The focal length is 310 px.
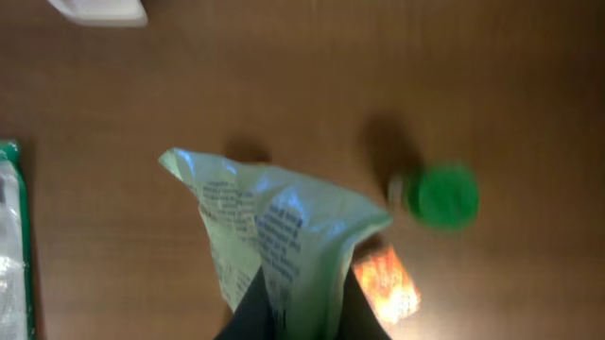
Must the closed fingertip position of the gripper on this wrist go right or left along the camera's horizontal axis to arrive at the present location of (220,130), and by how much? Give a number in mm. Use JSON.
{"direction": "left", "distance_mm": 95}

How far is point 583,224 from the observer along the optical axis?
423 mm

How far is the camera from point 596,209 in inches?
16.82

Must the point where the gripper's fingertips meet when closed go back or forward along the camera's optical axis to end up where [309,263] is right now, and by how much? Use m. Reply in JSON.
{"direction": "back", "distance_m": 0.022}

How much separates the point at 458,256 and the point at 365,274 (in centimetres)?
13.4

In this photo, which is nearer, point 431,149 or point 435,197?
point 435,197

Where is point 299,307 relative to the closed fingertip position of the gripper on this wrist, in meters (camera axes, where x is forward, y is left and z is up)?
(-0.023, 0.000, 0.002)

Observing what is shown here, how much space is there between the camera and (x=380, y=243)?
1.264ft

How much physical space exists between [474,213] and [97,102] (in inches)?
17.11

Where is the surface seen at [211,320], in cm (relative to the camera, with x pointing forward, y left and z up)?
(35.5, 10.3, -17.7)

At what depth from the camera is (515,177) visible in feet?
1.360

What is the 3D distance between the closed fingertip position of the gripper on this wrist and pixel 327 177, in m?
0.290

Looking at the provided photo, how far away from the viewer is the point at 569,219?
0.421 m

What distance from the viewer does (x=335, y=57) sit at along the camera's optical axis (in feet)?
1.291

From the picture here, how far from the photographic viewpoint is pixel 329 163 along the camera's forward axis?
1.258ft

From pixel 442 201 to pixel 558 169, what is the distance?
0.247 m

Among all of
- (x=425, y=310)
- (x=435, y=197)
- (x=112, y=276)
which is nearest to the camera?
(x=435, y=197)

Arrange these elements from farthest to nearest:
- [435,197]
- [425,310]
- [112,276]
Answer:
[425,310], [112,276], [435,197]

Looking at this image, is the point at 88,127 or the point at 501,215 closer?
the point at 88,127

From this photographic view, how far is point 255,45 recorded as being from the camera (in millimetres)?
382

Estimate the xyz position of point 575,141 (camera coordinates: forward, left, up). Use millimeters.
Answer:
(430, -390, 39)

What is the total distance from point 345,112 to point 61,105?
1.099 feet

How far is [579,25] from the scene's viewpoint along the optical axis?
444 millimetres

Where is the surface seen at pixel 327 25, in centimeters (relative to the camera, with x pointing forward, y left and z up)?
(39.5, -3.6, 18.5)

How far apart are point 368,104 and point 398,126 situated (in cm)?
4.9

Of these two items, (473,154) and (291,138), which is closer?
(291,138)

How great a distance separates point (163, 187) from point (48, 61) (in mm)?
196
